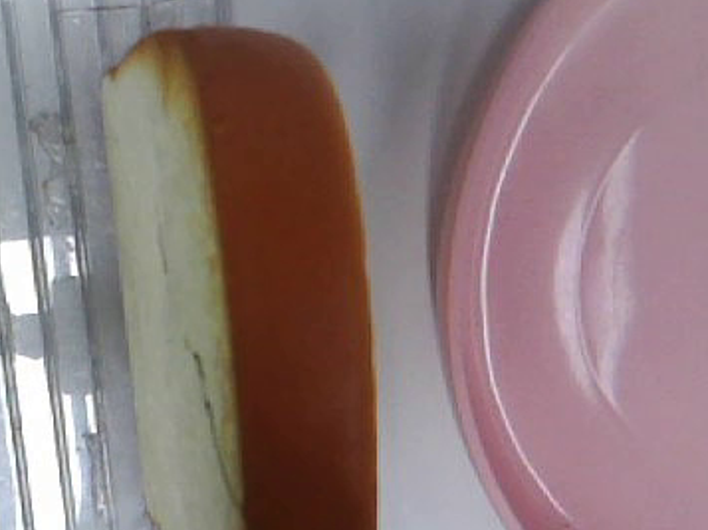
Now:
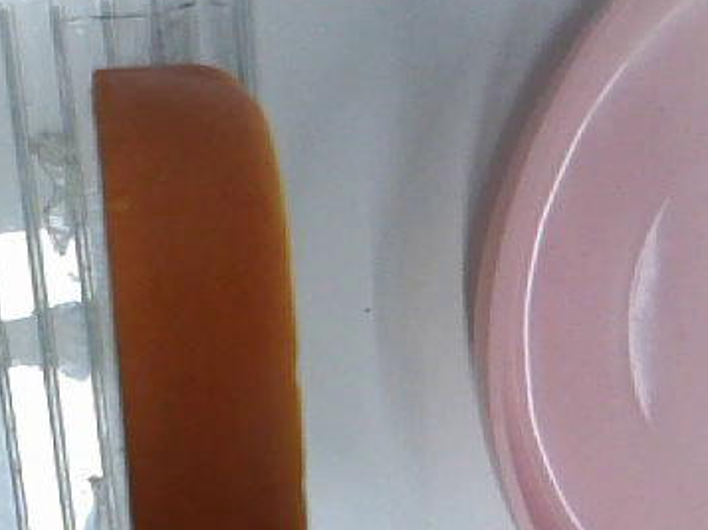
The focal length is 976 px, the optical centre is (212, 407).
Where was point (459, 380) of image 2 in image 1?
[424, 342]
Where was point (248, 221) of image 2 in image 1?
moved
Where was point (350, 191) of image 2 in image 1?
hidden
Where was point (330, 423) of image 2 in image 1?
hidden
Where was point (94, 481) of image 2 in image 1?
[88, 437]
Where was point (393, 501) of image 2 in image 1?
hidden
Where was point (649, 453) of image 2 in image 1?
[598, 408]
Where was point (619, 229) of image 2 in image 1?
[567, 201]
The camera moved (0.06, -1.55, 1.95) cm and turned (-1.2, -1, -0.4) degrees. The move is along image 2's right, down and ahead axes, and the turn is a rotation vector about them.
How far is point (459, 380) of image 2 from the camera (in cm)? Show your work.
In image 1: (424, 342)
Lens distortion: small
Corrected for the turn = (424, 342) rotated by (1.2, 1, 0.4) degrees = (443, 323)
Shift in y = 323 - 380 = -57 px
Pixels from centre = 323 - 407 = -84 px
Depth = (focal length · move down - pixels from centre · move ahead) / shift = (976 · (-1.55) - (-84) · 1.95) / (-57) = (-1512.8 - (-163.8)) / (-57) = -1349 / (-57) = 23.7 cm
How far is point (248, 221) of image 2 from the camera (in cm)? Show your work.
In image 1: it moved, so can't triangulate
Depth ≈ 9.5 cm
